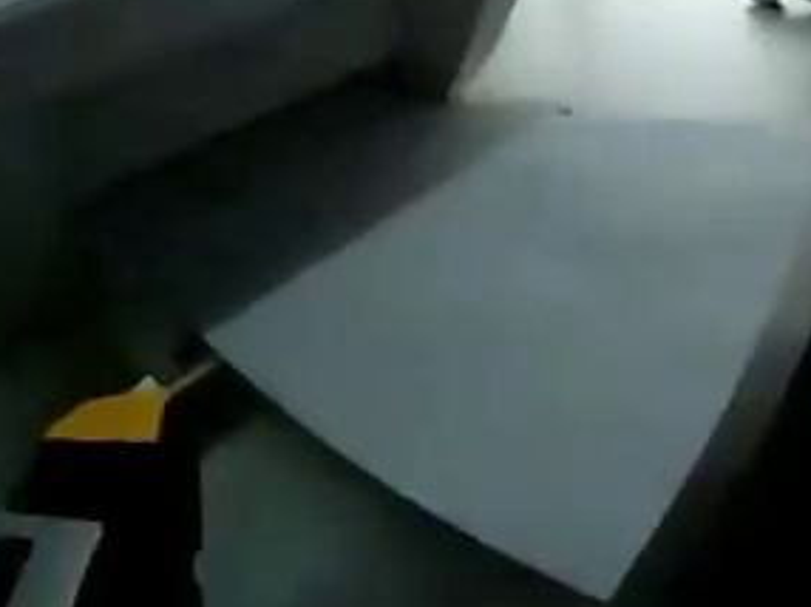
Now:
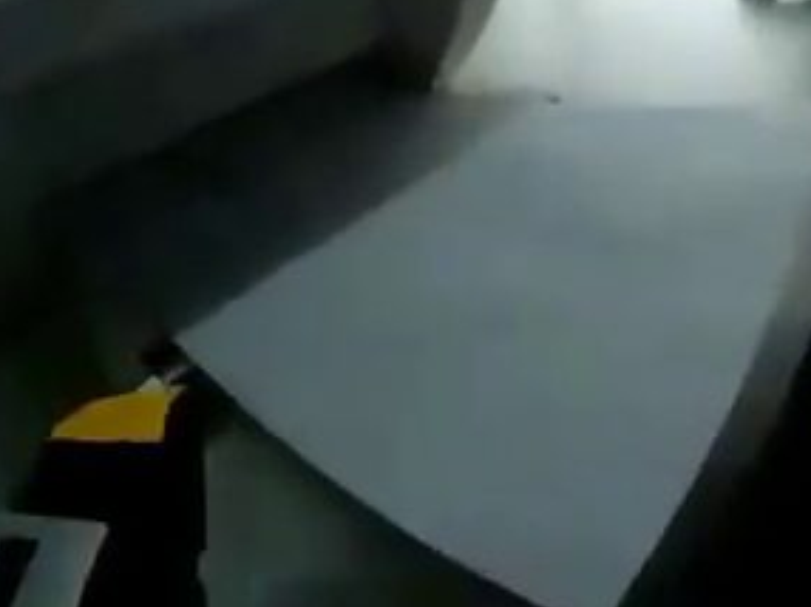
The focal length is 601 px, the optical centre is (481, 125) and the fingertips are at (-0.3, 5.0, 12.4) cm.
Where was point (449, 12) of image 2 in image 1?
[466, 28]
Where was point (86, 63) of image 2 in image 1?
[118, 73]
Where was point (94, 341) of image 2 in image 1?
[123, 341]
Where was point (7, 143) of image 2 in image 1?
[28, 151]
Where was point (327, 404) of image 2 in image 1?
[352, 399]
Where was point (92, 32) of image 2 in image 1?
[119, 43]
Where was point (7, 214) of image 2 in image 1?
[36, 216]
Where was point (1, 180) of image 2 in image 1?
[31, 183]
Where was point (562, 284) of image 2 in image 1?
[571, 289]
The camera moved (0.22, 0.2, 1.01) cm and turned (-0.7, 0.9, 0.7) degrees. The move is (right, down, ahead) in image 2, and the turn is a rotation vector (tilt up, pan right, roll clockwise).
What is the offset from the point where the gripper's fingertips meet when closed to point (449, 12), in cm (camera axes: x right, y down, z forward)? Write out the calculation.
Match in image 1: (466, 28)
Lens distortion: small
Corrected for the turn = (466, 28) rotated by (0.7, -0.9, -0.7) degrees = (455, 21)
Parallax in y = 21 − 12 = 9 px, too small to triangulate
Depth by eye ≈ 35.0 cm
Right of the camera = (x − centre x) × depth ÷ focal length = (449 − 481) × 35.0 ÷ 601 = -1.9 cm
Down from the camera = (y − centre y) × depth ÷ focal length = (12 − 125) × 35.0 ÷ 601 = -6.6 cm
Offset = (right, down, depth) − fingertips = (-1.9, -6.6, 35.0) − (-0.3, 5.0, 12.4) = (-1.6, -11.6, 22.6) cm
Would closing now pinch that exact spot? no
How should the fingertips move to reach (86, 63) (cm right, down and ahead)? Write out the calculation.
Match in image 1: (118, 73)
Lens distortion: too large to triangulate
Depth by eye ≈ 17.3 cm
Right of the camera ≈ -13.6 cm
Down from the camera ≈ -2.1 cm
Offset = (right, down, depth) − fingertips = (-13.6, -2.1, 17.3) − (-0.3, 5.0, 12.4) = (-13.3, -7.1, 4.9) cm
Would closing now pinch that exact spot? no
